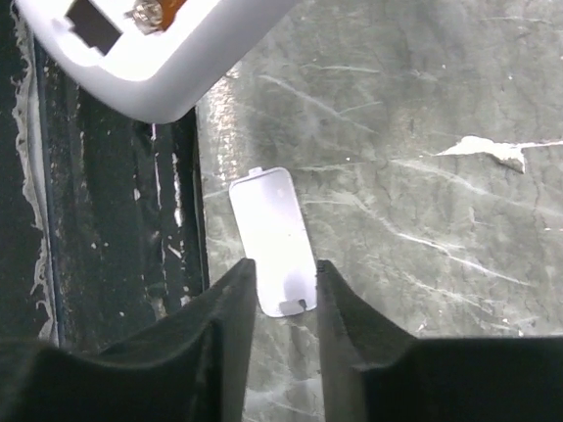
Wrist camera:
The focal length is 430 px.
Input: Range to the surface at (x=288, y=135)? In cm, please. Tell me briefly.
Output: Somewhere near 18.1 centimetres.
Input: How far does the surface at (x=561, y=118) lie from the point of view of this shot? In cm, please. Tell me briefly.
Output: Maybe 16.2 centimetres.
Input: Estimate the distance between the camera and the surface at (x=420, y=109). In cm, please. Answer in a sentence.
Output: I'd say 17.1 centimetres.
Input: How far back from the lens is the surface at (x=307, y=112)? In cm, please. Tell me briefly.
Output: Roughly 17.9 centimetres.
